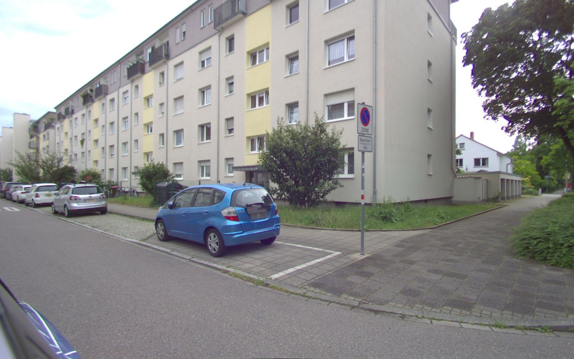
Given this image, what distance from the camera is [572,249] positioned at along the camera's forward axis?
543cm

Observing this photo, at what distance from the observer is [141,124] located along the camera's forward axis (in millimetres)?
30060

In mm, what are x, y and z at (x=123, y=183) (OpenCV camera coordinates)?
(-17623, 530, 33077)

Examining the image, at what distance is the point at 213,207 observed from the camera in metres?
6.31

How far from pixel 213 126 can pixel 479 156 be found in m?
44.4

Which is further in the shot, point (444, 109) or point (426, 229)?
point (444, 109)

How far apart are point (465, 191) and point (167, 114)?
975 inches

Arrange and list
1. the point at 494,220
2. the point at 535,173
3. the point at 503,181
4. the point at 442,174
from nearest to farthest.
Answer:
the point at 494,220 → the point at 442,174 → the point at 503,181 → the point at 535,173

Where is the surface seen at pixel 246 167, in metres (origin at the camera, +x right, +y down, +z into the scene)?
(-2.12, -0.61, 17.61)

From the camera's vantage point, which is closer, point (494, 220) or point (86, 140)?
point (494, 220)

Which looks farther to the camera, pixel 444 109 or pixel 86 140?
pixel 86 140

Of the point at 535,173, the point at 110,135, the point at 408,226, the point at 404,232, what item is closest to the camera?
the point at 404,232

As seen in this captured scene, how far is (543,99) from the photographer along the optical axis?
56.6ft

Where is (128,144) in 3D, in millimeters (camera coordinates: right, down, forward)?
(-16715, -3566, 32354)

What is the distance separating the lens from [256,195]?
7.41 metres

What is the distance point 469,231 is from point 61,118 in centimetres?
6188

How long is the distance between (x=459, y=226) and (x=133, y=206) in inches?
686

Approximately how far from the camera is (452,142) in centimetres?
2146

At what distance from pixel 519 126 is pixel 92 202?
2760cm

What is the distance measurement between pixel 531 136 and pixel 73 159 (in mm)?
57032

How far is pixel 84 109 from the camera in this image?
145 ft

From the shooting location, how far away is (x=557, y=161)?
34.8 metres

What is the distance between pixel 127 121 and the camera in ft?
107
